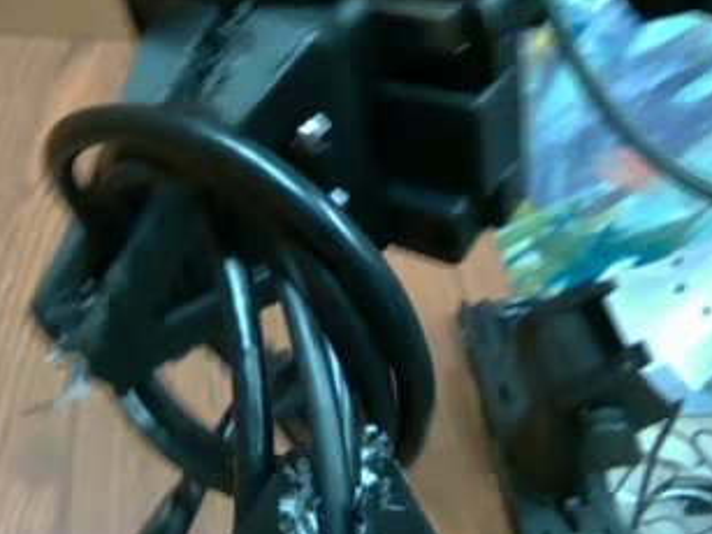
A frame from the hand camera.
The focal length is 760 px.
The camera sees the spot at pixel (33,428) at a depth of 51.2 centimeters.
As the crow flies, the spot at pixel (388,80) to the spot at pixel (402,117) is 0.9 centimeters.
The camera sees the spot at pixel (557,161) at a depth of 107.9 centimeters.
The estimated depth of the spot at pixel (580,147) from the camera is 106.6 centimeters.
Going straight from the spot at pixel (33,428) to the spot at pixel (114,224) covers 42.5 centimeters.
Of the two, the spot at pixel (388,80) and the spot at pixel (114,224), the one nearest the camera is the spot at pixel (114,224).
